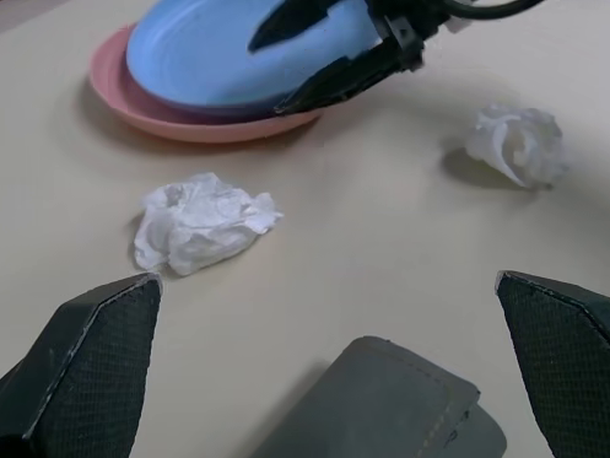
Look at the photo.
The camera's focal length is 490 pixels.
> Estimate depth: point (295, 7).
Roughly 0.312 meters.
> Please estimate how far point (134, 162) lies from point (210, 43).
About 0.144 meters, straight-line.
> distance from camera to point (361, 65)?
It's about 0.278 meters away.
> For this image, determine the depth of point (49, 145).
Around 0.325 meters.
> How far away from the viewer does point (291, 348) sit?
Depth: 0.213 meters.
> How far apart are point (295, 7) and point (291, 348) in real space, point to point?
The distance is about 0.217 meters.
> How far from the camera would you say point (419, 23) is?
Roughly 0.266 meters from the viewpoint.
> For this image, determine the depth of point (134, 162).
The camera is 0.309 meters from point (134, 162).
